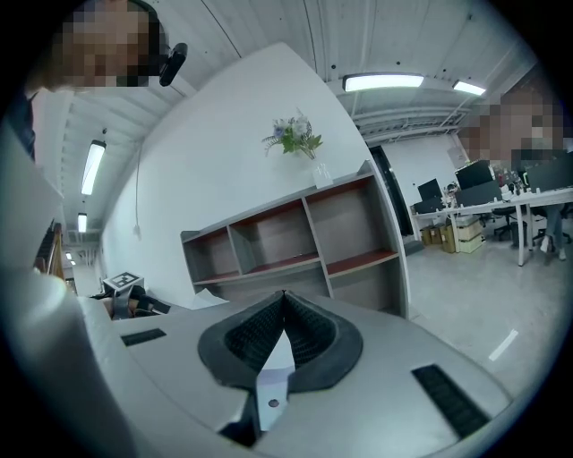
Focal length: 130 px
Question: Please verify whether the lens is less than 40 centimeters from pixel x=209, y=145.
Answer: No

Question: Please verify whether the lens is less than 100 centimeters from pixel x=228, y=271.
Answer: Yes

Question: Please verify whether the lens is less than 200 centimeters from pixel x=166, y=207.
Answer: Yes

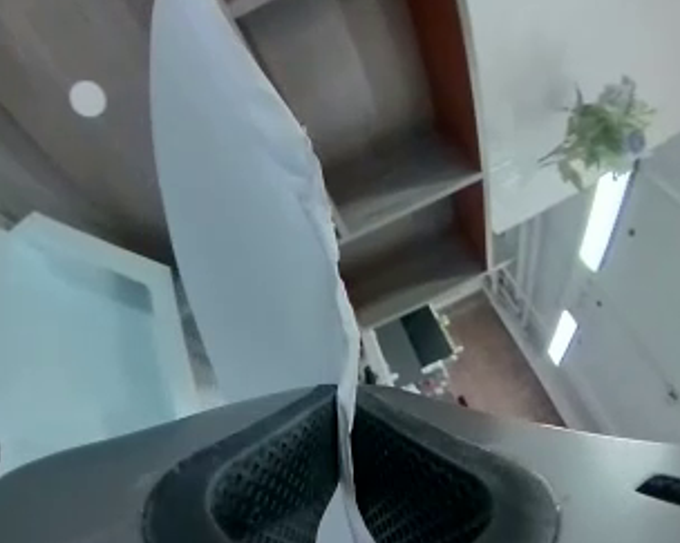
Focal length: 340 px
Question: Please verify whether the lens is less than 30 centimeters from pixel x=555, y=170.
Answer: No

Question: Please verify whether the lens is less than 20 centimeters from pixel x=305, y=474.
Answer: Yes

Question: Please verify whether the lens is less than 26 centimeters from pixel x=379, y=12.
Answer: No

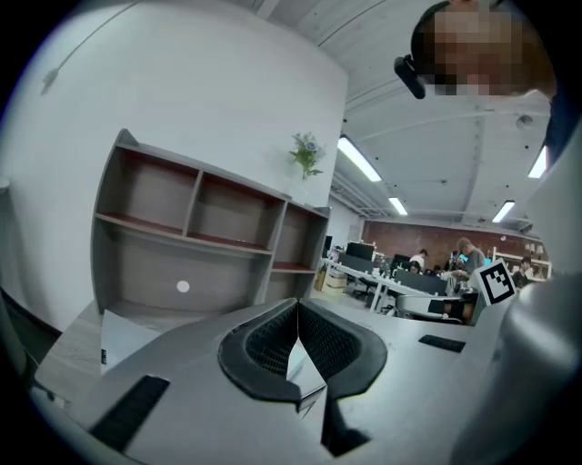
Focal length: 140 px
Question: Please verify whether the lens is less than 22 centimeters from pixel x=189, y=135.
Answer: No

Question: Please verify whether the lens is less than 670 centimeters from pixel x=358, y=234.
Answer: Yes

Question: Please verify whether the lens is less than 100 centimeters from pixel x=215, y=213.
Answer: Yes

